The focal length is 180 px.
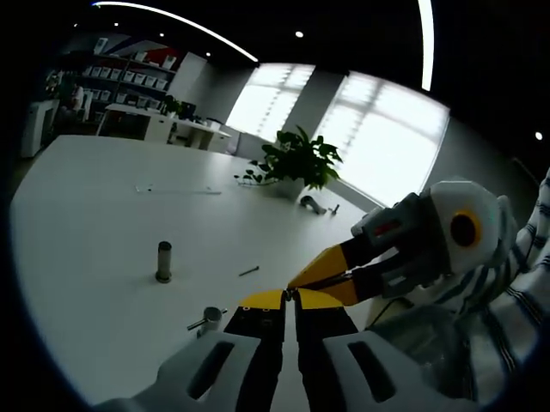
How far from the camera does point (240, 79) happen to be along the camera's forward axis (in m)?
3.715

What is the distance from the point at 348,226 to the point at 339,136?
1942 mm

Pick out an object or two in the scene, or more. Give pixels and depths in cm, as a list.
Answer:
- loose cotter pin (248, 271): 32.7 cm
- thin cotter pin (193, 325): 13.1 cm

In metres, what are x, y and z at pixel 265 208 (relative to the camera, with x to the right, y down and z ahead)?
(-0.081, -0.008, 0.659)

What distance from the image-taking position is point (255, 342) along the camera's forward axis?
5.3 centimetres

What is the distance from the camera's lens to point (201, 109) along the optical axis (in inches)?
178.17

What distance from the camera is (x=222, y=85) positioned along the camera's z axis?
407.1 cm

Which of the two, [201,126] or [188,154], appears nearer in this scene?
[188,154]

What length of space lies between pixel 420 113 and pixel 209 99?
5301 millimetres

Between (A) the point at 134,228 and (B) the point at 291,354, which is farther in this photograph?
(A) the point at 134,228

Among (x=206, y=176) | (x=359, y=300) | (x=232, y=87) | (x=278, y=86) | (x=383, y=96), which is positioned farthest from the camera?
(x=232, y=87)

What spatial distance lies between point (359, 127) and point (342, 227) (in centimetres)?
203.8

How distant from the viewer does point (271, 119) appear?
319.9 centimetres

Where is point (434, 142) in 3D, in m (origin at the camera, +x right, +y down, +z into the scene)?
(1.979, -0.920, 1.733)

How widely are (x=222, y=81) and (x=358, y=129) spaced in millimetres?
4308

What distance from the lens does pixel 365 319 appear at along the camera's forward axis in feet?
1.061

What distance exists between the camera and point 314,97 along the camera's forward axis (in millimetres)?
2574

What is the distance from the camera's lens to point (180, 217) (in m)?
0.364
